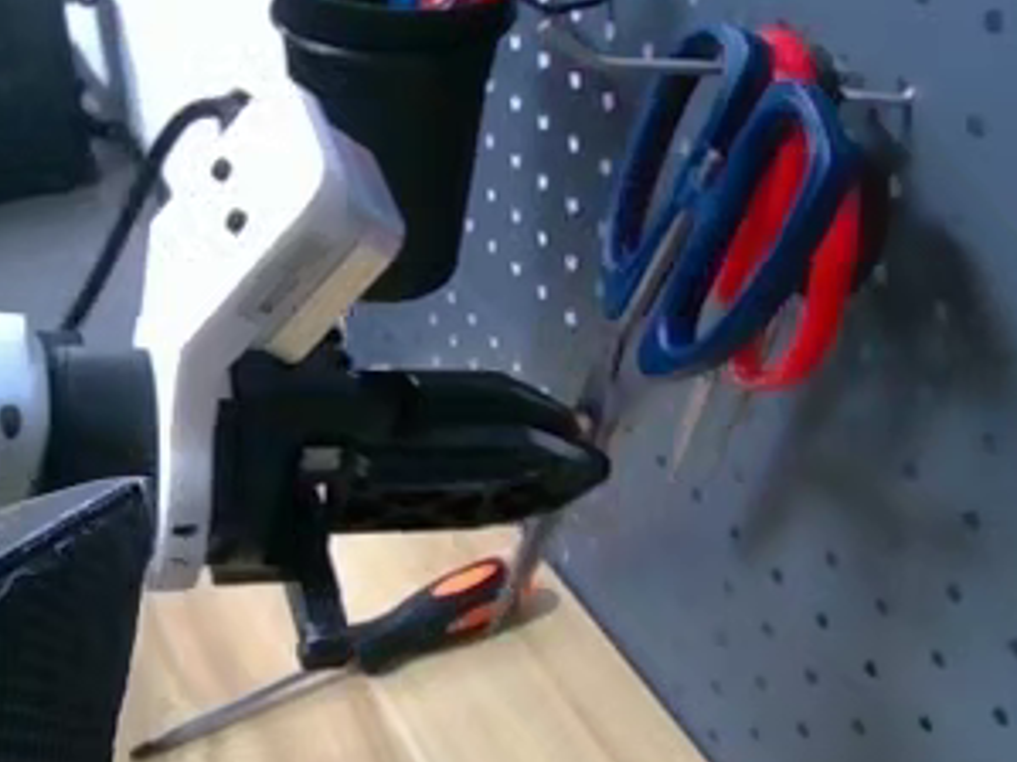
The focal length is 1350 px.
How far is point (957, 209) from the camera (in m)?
0.317
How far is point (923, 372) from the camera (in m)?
0.344
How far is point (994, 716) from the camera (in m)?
0.362
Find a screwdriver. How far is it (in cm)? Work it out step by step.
Position in the image: (447, 614)
Endpoints: (169, 751), (504, 583)
Size in the image = √((504 − 169)² + (751 − 583)²) = 375 px
True size ≈ 15.2 cm
Distance = focal length × true size ÷ size in the image = 1350 × 15.2 ÷ 375 = 54.7 cm
